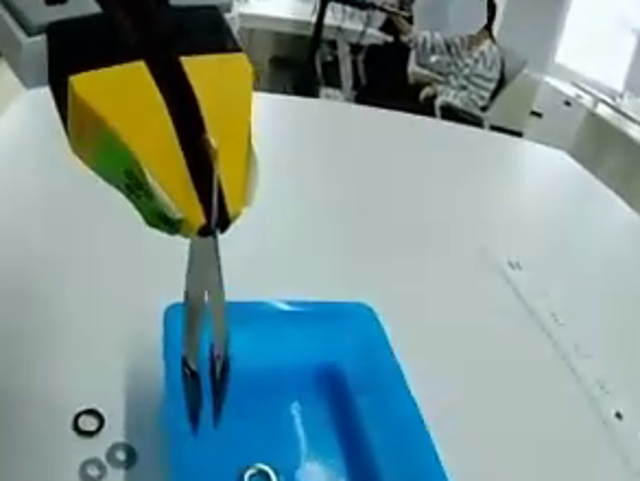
Report the point-to-point distance between the point at 20,219 and the point at 344,156. In m, please. No need to be exact. Format: JSON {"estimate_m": 0.40}
For the point at 1,250 and the point at 344,156, which is farther from the camera? Format: JSON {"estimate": "point at 344,156"}
Length of the straight line joining the point at 49,221 and the point at 322,57? In m, please. No need to be exact. Format: JSON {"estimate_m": 2.18}
Does the point at 280,311 appear closer to the camera than the point at 322,57 in this picture? Format: JSON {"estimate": true}
What is the depth value of the point at 553,394? In m, please. No need to be exact. Format: JSON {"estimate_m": 0.32}
Give the depth of the point at 20,219 relative to the camera. In m, please. No need to be exact. Format: JSON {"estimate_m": 0.35}
